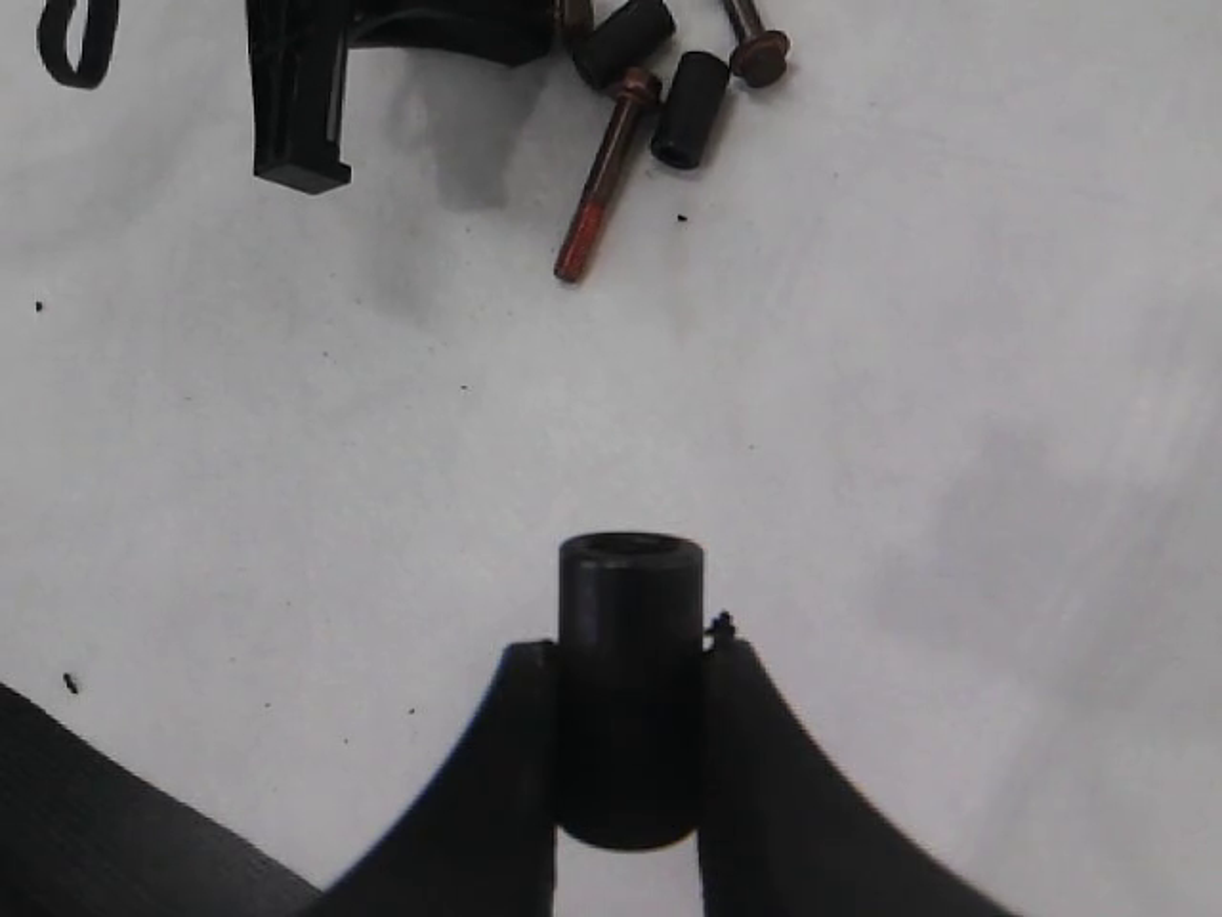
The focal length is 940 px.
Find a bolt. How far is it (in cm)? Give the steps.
Position in the image: (638, 94)
Edge pixels: (559, 277), (648, 72)
Size in pixels = √((648 − 559)² + (277 − 72)²) = 223 px
Actual size ≈ 7.4 cm
Depth = focal length × actual size ÷ size in pixels = 940 × 7.4 ÷ 223 = 31.2 cm
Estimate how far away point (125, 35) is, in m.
0.366
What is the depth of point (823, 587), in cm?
29.4
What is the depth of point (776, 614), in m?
0.295
